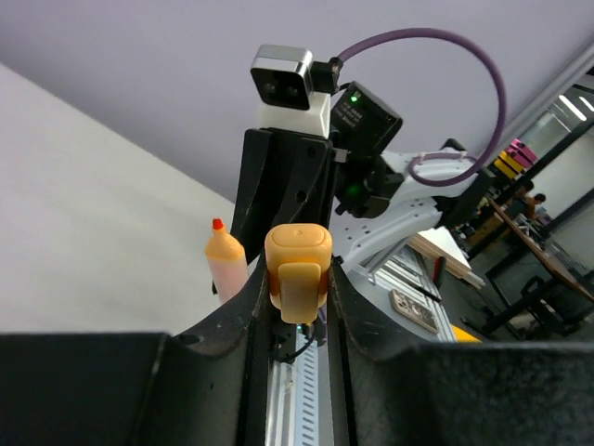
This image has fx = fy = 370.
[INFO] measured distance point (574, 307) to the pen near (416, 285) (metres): 3.3
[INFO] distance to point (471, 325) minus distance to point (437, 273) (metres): 2.2
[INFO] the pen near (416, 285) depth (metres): 1.1
